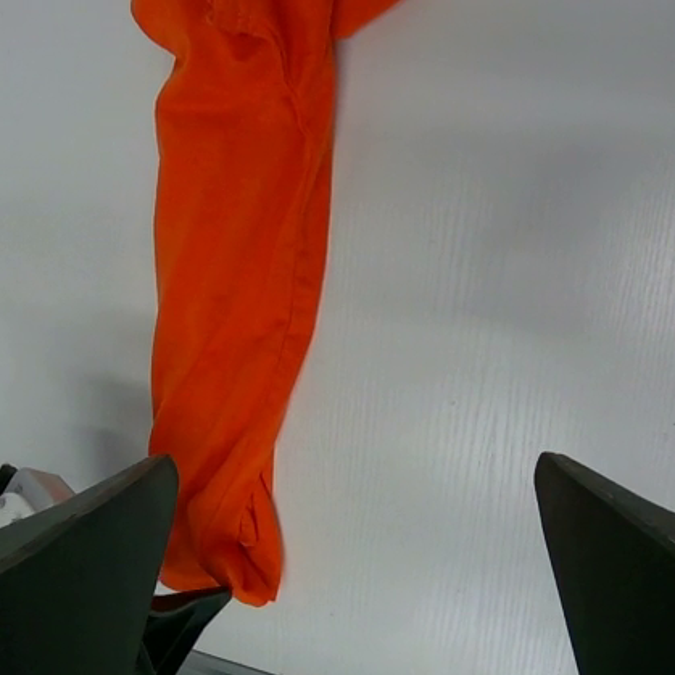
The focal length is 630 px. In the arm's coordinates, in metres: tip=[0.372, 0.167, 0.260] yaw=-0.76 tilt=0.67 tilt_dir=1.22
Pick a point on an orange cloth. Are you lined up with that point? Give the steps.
Orange cloth: at (248, 94)
Spot straight below the gripper: (483, 313)
Gap right in the image ≈ -0.138 m
Gap up in the image ≈ 0.124 m
Image right, in the arm's axes = (cos(yaw), sin(yaw)) = (cos(-0.76), sin(-0.76)) = (0.725, -0.689)
Image up, in the arm's axes = (-sin(yaw), cos(yaw)) = (0.689, 0.725)
Move = gap right × image right + gap up × image up = -0.138 × (0.725, -0.689) + 0.124 × (0.689, 0.725) = (-0.015, 0.185) m
New position = tip + move = (0.372, 0.167) + (-0.015, 0.185) = (0.357, 0.352) m
Length of the move = √((-0.015)² + 0.185²) = 0.186 m
Lined up (within 0.02 m)? 0.186 ≥ 0.02, so no
